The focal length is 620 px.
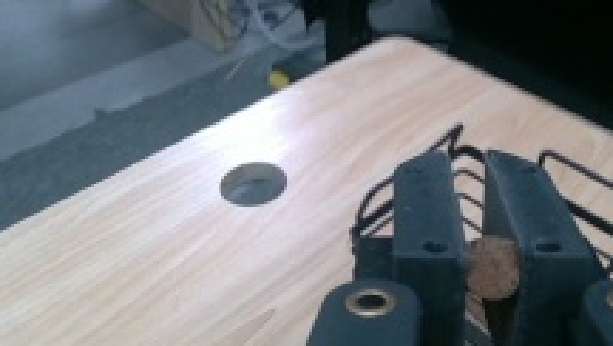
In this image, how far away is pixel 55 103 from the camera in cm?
167.5

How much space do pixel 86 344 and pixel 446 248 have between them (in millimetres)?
349

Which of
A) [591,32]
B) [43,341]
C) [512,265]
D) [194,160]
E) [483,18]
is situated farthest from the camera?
[483,18]

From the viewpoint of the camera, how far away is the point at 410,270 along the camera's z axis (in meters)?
0.077

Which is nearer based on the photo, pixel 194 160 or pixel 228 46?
pixel 194 160

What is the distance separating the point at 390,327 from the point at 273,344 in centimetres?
31.7

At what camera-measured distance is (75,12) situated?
81.04 inches

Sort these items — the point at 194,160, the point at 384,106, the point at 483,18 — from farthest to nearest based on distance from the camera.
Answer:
the point at 483,18 > the point at 384,106 > the point at 194,160

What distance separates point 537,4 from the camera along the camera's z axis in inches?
51.42

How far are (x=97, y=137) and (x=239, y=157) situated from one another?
3.725 feet

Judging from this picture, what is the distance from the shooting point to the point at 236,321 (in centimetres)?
38.5

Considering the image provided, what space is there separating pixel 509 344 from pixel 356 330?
0.090 ft

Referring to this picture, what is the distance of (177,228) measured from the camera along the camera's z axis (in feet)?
1.478

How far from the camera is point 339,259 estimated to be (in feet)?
1.360

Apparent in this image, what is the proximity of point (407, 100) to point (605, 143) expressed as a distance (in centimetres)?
17.7

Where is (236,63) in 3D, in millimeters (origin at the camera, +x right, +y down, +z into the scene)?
(-186, -306, 1772)

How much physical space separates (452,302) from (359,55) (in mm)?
556

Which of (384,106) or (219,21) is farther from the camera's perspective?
(219,21)

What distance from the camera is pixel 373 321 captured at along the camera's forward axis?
6.7cm

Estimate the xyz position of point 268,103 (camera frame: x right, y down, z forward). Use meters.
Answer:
(-0.031, -0.062, 0.558)

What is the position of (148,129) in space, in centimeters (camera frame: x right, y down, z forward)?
(-37.0, -10.6, 156.3)

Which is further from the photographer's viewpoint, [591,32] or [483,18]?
[483,18]

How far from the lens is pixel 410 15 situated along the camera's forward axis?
1677 millimetres
